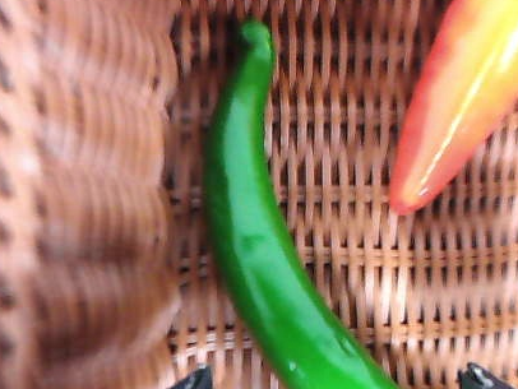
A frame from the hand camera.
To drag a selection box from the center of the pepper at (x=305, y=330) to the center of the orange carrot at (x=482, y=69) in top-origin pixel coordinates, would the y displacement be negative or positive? negative
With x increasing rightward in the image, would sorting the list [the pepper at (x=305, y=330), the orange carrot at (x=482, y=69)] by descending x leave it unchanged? no
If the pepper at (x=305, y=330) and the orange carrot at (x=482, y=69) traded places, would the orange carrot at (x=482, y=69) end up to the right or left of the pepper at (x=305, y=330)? left
